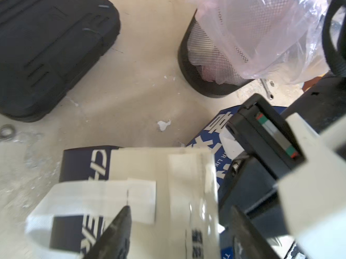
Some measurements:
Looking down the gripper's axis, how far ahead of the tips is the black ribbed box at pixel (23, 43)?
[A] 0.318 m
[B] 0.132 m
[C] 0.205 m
[C]
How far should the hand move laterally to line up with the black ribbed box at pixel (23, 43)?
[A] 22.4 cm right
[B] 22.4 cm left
[B]
